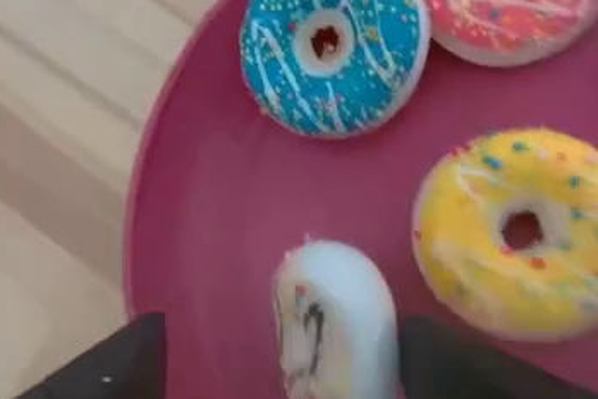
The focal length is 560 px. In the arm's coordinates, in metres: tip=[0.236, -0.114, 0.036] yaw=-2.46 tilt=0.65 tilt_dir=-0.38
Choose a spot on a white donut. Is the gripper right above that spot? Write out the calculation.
White donut: pixel (335, 346)
Where the gripper would land: (304, 339)
Error right in the picture ≈ 0.007 m
Error up in the picture ≈ -0.001 m
Picture right, in the arm's axes = (cos(yaw), sin(yaw)) = (cos(-2.46), sin(-2.46)) = (-0.777, -0.630)
Picture up, in the arm's axes = (-sin(yaw), cos(yaw)) = (0.630, -0.777)
Move = error right × picture right + error up × picture up = 0.007 × (-0.777, -0.630) + (-0.001) × (0.630, -0.777) = (-0.006, -0.004) m
Goal = tip + move = (0.236, -0.114) + (-0.006, -0.004) = (0.230, -0.118) m
Length of the move = √((-0.006)² + (-0.004)²) = 0.007 m
Lined up (within 0.02 m)? 0.007 < 0.02, so yes
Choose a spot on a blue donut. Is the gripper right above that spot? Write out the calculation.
Blue donut: pixel (332, 36)
Where the gripper would land: (304, 339)
Error right in the picture ≈ 0.006 m
Error up in the picture ≈ 0.076 m
Picture right, in the arm's axes = (cos(yaw), sin(yaw)) = (cos(-2.46), sin(-2.46)) = (-0.777, -0.630)
Picture up, in the arm's axes = (-sin(yaw), cos(yaw)) = (0.630, -0.777)
Move = error right × picture right + error up × picture up = 0.006 × (-0.777, -0.630) + 0.076 × (0.630, -0.777) = (0.043, -0.063) m
Goal = tip + move = (0.236, -0.114) + (0.043, -0.063) = (0.279, -0.177) m
Length of the move = √(0.043² + (-0.063)²) = 0.076 m
Lined up (within 0.02 m)? 0.076 ≥ 0.02, so no
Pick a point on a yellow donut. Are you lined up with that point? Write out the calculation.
Yellow donut: pixel (530, 233)
Where the gripper would land: (304, 339)
Error right in the picture ≈ 0.048 m
Error up in the picture ≈ 0.024 m
Picture right, in the arm's axes = (cos(yaw), sin(yaw)) = (cos(-2.46), sin(-2.46)) = (-0.777, -0.630)
Picture up, in the arm's axes = (-sin(yaw), cos(yaw)) = (0.630, -0.777)
Move = error right × picture right + error up × picture up = 0.048 × (-0.777, -0.630) + 0.024 × (0.630, -0.777) = (-0.022, -0.049) m
Goal = tip + move = (0.236, -0.114) + (-0.022, -0.049) = (0.214, -0.163) m
Length of the move = √((-0.022)² + (-0.049)²) = 0.054 m
Lined up (within 0.02 m)? 0.054 ≥ 0.02, so no
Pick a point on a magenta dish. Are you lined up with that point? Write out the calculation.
Magenta dish: pixel (205, 272)
Where the gripper would land: (304, 339)
Error right in the picture ≈ -0.036 m
Error up in the picture ≈ 0.020 m
Picture right, in the arm's axes = (cos(yaw), sin(yaw)) = (cos(-2.46), sin(-2.46)) = (-0.777, -0.630)
Picture up, in the arm's axes = (-sin(yaw), cos(yaw)) = (0.630, -0.777)
Move = error right × picture right + error up × picture up = -0.036 × (-0.777, -0.630) + 0.020 × (0.630, -0.777) = (0.041, 0.007) m
Goal = tip + move = (0.236, -0.114) + (0.041, 0.007) = (0.277, -0.107) m
Length of the move = √(0.041² + 0.007²) = 0.042 m
Lined up (within 0.02 m)? 0.042 ≥ 0.02, so no
